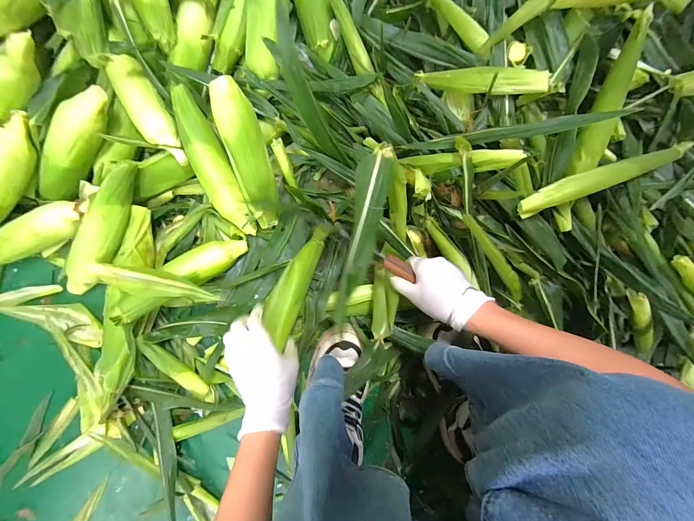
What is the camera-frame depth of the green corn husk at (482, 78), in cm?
40.7
